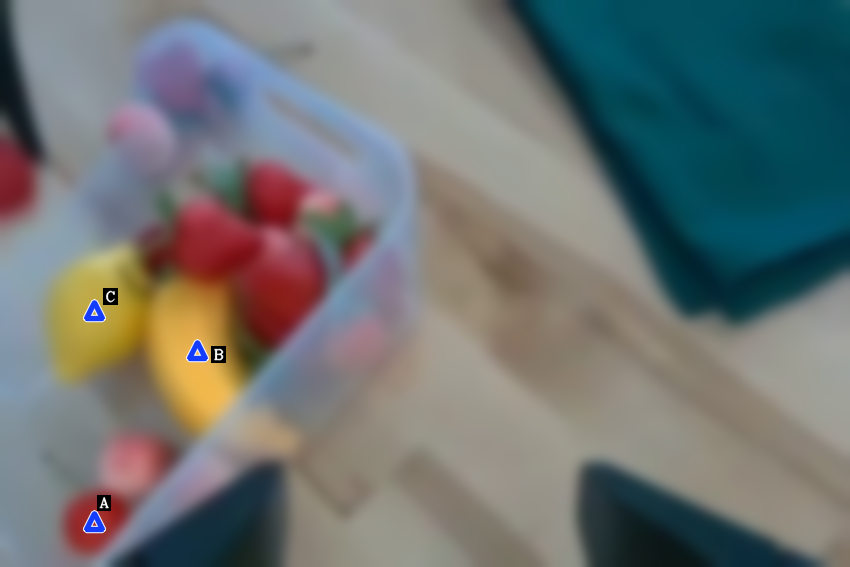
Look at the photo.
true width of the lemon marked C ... 49 millimetres
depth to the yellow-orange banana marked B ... 271 millimetres
